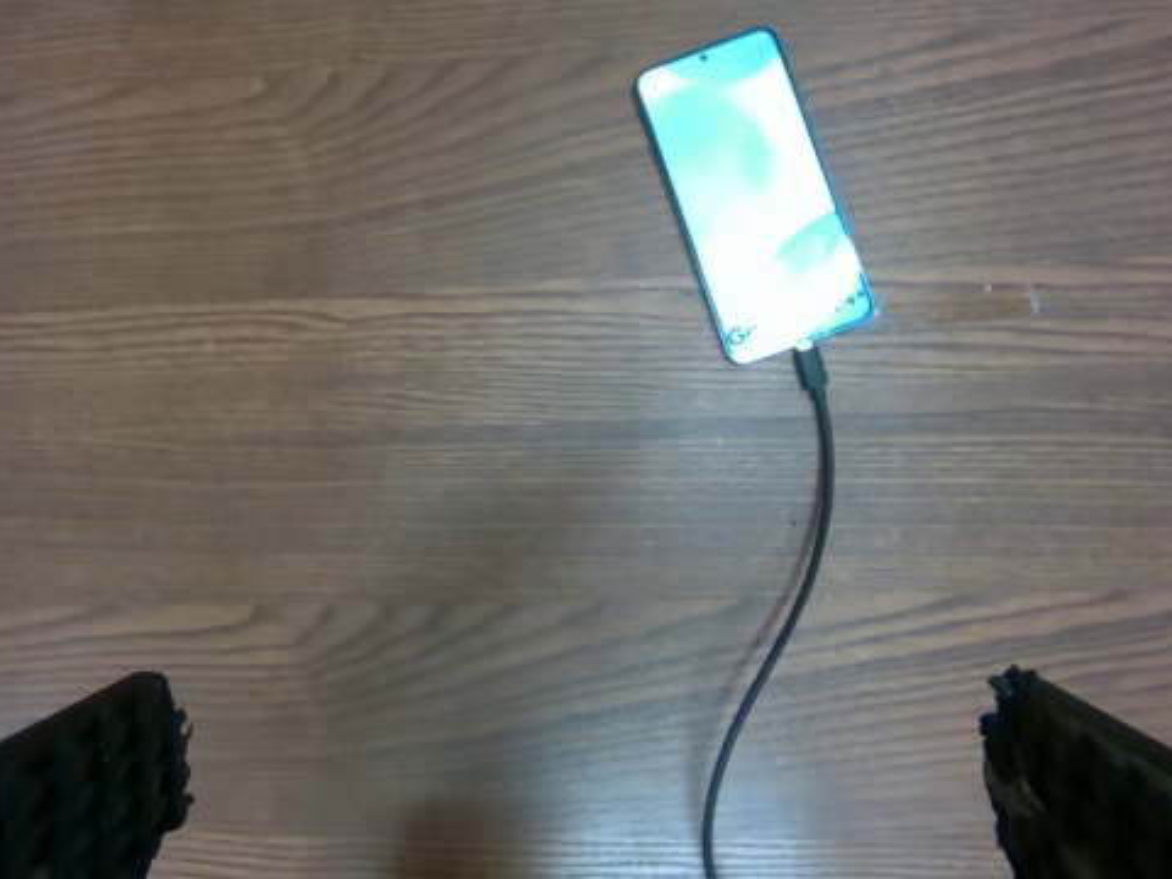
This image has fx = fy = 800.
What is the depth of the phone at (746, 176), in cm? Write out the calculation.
Physical size ≈ 15.4 cm
Edge pixels: (702, 50), (805, 340)
Apparent size = sqrt((805 - 702)^2 + (340 - 50)^2) = 308 px
Distance from the camera = focal length * physical size / apparent size = 800 * 15.4 / 308 = 40.0 cm
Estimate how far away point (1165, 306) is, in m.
0.385
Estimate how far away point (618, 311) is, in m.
0.406
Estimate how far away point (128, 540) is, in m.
0.426
